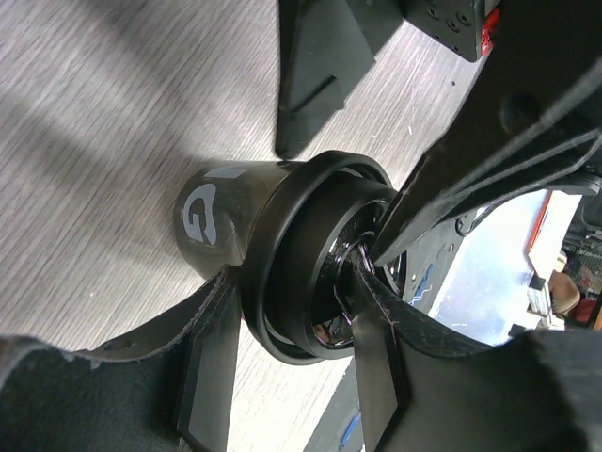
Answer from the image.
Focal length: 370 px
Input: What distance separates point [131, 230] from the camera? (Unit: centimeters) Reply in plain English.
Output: Point [131, 230] sits 18.4 centimeters from the camera.
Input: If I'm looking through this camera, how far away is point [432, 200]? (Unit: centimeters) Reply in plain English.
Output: Point [432, 200] sits 10.4 centimeters from the camera.
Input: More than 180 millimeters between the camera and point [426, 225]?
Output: no
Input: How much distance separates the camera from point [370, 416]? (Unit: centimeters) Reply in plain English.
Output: The z-distance from the camera to point [370, 416] is 10.0 centimeters.
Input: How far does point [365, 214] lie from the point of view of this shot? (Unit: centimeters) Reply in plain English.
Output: The range from the camera to point [365, 214] is 13.0 centimeters.
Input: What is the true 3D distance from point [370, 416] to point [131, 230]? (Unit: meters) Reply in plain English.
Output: The straight-line distance between point [370, 416] and point [131, 230] is 0.143 meters.
